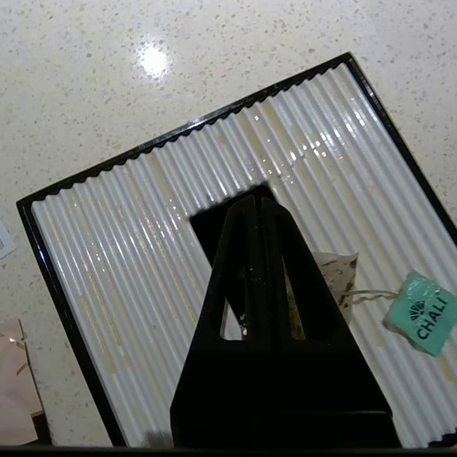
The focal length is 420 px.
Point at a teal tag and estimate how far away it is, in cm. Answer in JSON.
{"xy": [424, 312], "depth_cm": 13.1}
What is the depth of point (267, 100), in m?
0.15
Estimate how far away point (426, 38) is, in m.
0.32
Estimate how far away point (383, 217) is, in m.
0.14
